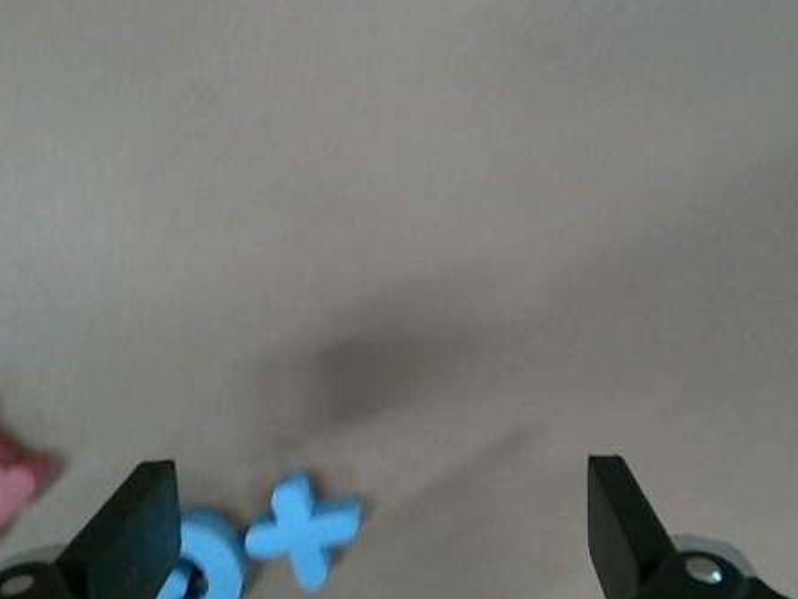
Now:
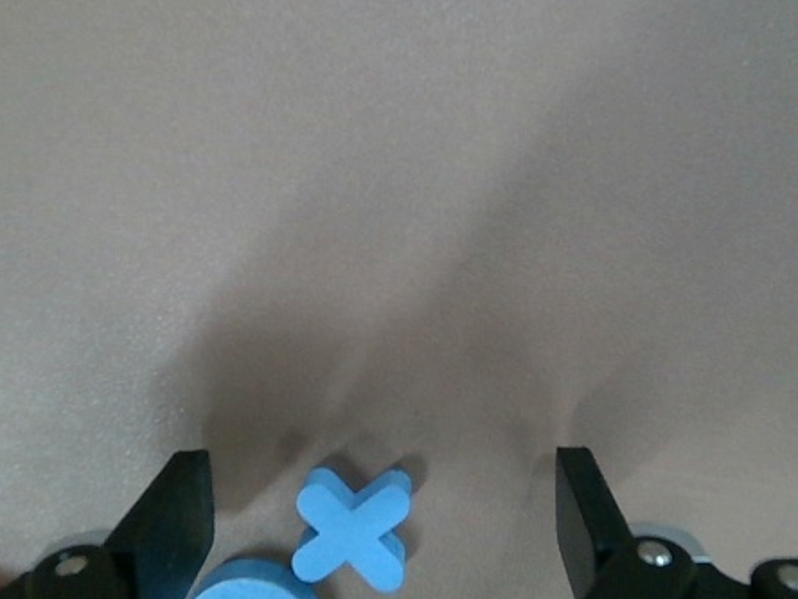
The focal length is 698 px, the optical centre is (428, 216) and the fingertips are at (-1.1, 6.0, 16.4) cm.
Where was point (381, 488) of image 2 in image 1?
[338, 508]
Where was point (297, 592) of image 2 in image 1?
[237, 556]
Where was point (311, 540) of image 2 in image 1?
[267, 526]
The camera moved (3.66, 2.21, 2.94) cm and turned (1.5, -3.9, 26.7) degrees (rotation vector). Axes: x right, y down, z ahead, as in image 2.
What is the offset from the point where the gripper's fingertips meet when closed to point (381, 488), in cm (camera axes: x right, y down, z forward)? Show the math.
Same point in image 1: (338, 508)
Lens distortion: small
With the camera's turn undone = (338, 508) rotated by (-1.5, 3.9, -26.7) degrees = (530, 528)
Disparity in x = 530 - 381 = 149 px
Pixels from centre = 530 - 428 = 102 px
Depth = (focal length · move right - pixels from centre · move ahead) / disparity = (698 · 3.66 - 102 · 2.94) / 149 = (2554.68 - 299.88) / 149 = 2254.8 / 149 = 15.1 cm
Right of the camera = (x - centre x) · depth / focal length = (381 - 428) · 15.1 / 698 = -1.0 cm
Down from the camera = (y - centre y) · depth / focal length = (488 - 216) · 15.1 / 698 = 5.9 cm
Offset = (right, down, depth) - fingertips = (-1.0, 5.9, 15.1) - (-1.1, 6.0, 16.4) = (0.1, -0.1, -1.3) cm
Would the fingertips close on that exact spot? yes
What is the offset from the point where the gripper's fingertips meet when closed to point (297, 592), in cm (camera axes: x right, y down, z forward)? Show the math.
Same point in image 1: (237, 556)
Lens distortion: small
With the camera's turn undone = (237, 556) rotated by (-1.5, 3.9, -26.7) degrees = (460, 615)
Disparity in x = 460 - 297 = 163 px
Pixels from centre = 460 - 428 = 32 px
Depth = (focal length · move right - pixels from centre · move ahead) / disparity = (698 · 3.66 - 32 · 2.94) / 163 = (2554.68 - 94.08) / 163 = 2460.6 / 163 = 15.1 cm
Right of the camera = (x - centre x) · depth / focal length = (297 - 428) · 15.1 / 698 = -2.8 cm
Down from the camera = (y - centre y) · depth / focal length = (592 - 216) · 15.1 / 698 = 8.1 cm
Offset = (right, down, depth) - fingertips = (-2.8, 8.1, 15.1) - (-1.1, 6.0, 16.4) = (-1.7, 2.1, -1.3) cm
Would the fingertips close on that exact spot? no
